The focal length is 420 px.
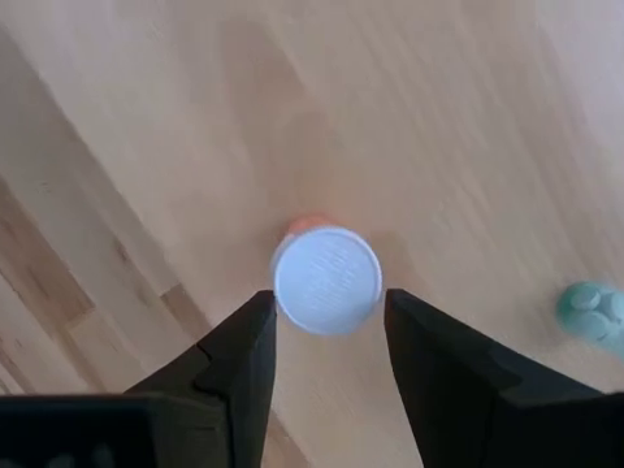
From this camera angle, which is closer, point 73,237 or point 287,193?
point 287,193

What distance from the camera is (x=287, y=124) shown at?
15.1 cm

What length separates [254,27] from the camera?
146 mm

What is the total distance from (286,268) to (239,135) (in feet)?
0.236

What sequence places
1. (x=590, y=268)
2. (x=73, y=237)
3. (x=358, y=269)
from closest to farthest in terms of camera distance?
(x=358, y=269) → (x=590, y=268) → (x=73, y=237)

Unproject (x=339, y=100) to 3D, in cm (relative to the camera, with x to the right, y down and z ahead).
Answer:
(1.0, -4.8, 15.1)

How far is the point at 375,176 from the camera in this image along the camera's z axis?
6.13 inches

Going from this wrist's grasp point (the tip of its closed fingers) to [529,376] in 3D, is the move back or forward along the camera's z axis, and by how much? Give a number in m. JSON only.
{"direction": "back", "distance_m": 0.046}

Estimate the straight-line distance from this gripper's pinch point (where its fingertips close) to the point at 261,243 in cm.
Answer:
5.7

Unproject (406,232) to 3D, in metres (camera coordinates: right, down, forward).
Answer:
(0.035, -0.001, 0.160)

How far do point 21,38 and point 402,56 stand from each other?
0.135 metres

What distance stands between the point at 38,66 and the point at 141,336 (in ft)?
0.711

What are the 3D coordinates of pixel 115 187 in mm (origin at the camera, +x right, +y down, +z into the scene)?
(-73, -17, 153)

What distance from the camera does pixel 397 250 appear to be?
0.160 metres

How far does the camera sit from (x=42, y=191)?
290mm

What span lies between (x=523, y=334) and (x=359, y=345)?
6.5cm

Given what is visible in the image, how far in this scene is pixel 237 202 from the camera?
0.510 feet

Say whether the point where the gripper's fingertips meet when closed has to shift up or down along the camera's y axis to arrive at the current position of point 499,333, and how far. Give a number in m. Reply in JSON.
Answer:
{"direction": "down", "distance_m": 0.020}

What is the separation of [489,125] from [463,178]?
0.83 inches

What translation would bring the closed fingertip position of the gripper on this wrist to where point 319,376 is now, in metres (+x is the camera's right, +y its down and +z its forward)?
(-0.004, 0.038, 0.058)

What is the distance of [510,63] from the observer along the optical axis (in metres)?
0.152

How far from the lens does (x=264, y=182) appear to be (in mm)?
155

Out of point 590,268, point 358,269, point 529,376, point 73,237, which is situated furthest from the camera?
point 73,237

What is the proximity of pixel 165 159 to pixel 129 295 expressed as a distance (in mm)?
188

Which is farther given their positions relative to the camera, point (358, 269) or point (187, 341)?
point (187, 341)

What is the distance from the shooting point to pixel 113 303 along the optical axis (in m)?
0.305

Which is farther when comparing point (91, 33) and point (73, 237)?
point (73, 237)
